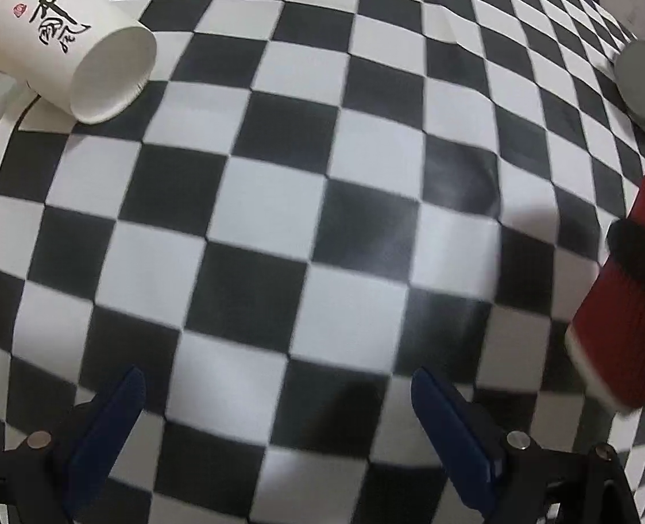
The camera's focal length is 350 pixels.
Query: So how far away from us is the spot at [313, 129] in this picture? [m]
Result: 0.158
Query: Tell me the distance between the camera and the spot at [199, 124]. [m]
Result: 0.152
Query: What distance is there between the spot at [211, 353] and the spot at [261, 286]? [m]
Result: 0.034
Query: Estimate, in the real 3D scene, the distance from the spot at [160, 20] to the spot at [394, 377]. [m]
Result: 0.235
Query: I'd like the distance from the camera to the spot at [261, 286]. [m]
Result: 0.142
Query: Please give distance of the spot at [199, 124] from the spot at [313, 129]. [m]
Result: 0.054
